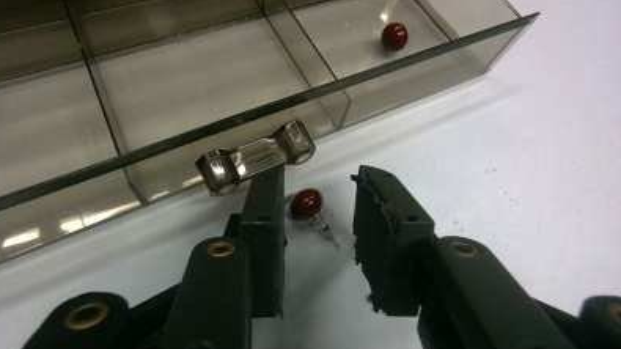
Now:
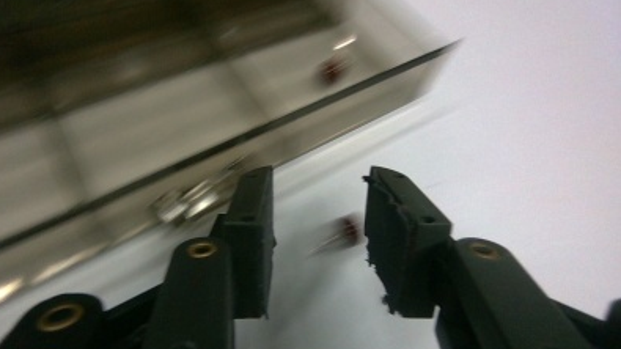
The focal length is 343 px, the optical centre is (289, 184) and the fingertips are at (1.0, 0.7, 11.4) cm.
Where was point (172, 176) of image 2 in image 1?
[209, 137]
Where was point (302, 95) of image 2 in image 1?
[354, 61]
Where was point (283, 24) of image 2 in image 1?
out of view
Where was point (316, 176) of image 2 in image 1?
[362, 151]
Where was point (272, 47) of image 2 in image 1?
[321, 6]
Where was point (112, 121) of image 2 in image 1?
[147, 71]
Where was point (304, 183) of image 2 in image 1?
[348, 157]
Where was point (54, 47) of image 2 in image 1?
out of view
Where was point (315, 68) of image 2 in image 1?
[370, 31]
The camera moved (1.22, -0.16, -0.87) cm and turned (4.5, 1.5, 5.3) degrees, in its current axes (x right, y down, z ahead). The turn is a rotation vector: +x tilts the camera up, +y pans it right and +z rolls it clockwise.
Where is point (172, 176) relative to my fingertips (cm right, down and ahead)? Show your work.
In image 1: (209, 137)
Lens distortion: small
Corrected for the turn = (209, 137) rotated by (-4.5, -1.5, -5.3) degrees = (197, 172)
Parallax in x = 197 - 172 = 25 px
Pixels from centre = 197 - 289 = -92 px
Depth = (focal length * move right - pixels from centre * move ahead) / parallax = (343 * 1.22 - (-92) * (-0.87)) / 25 = (418.46 - 80.04) / 25 = 338.42 / 25 = 13.5 cm
Right of the camera = (x - centre x) * depth / focal length = (172 - 289) * 13.5 / 343 = -4.6 cm
Down from the camera = (y - centre y) * depth / focal length = (176 - 184) * 13.5 / 343 = -0.3 cm
Offset = (right, down, depth) - fingertips = (-4.6, -0.3, 13.5) - (1.0, 0.7, 11.4) = (-5.6, -1.0, 2.1) cm
Between the fingers? no
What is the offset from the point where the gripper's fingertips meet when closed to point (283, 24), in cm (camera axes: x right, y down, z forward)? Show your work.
In image 1: out of view, so can't triangulate
Depth ~ 17.5 cm
Right of the camera = (x - centre x) * depth / focal length = (283 - 289) * 17.5 / 343 = -0.3 cm
Down from the camera = (y - centre y) * depth / focal length = (24 - 184) * 17.5 / 343 = -8.2 cm
Offset = (right, down, depth) - fingertips = (-0.3, -8.2, 17.5) - (1.0, 0.7, 11.4) = (-1.3, -8.9, 6.1) cm
Between the fingers? no
